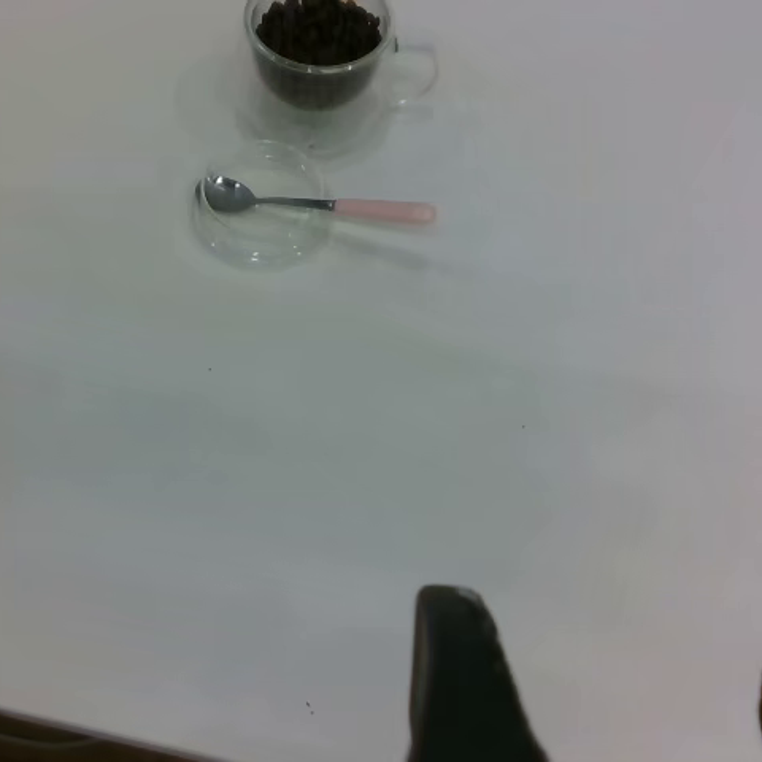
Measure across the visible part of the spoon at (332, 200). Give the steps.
Real span ≈ 14.2 cm
Edges: (204, 193), (434, 207)
Span in pixels = √((434 - 204)² + (207 - 193)²) = 230 px
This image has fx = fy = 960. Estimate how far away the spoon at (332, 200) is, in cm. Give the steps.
Depth = focal length · real span / span in pixels = 960 · 14.2 / 230 = 59.3 cm
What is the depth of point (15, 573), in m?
0.48
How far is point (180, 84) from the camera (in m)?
0.65
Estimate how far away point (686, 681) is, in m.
0.46
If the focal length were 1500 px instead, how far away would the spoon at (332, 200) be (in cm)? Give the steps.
Depth = focal length · real span / span in pixels = 1500 · 14.2 / 230 = 92.6 cm
